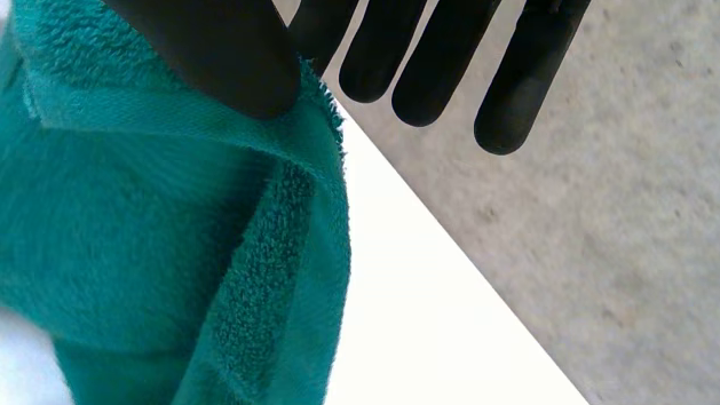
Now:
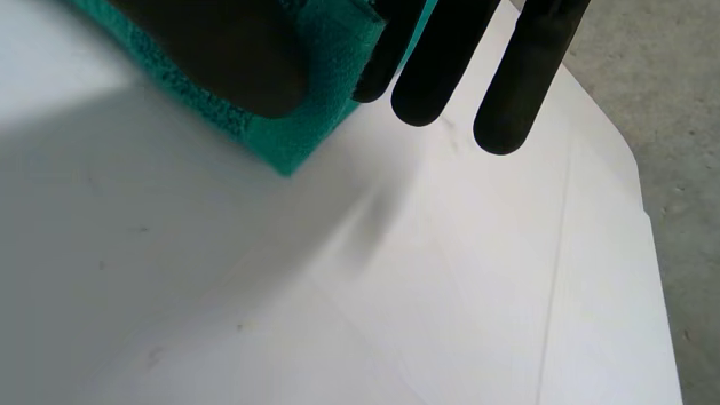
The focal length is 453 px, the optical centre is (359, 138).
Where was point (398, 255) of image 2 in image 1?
out of view
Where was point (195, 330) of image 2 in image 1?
out of view
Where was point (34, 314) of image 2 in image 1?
out of view
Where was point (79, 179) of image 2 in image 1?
out of view
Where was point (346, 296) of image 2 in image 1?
out of view
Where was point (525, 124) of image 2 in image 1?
on the gripper
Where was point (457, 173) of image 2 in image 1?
out of view
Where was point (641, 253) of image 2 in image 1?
out of view
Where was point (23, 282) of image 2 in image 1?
out of view
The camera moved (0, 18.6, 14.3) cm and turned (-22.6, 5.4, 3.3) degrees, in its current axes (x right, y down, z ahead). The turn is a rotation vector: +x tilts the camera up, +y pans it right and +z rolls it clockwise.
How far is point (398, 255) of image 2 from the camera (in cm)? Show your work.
In image 1: out of view, so can't triangulate
Depth by eye ≈ 19.0 cm
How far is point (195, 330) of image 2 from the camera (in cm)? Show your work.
In image 1: out of view, so can't triangulate
Depth by eye ≈ 12.2 cm
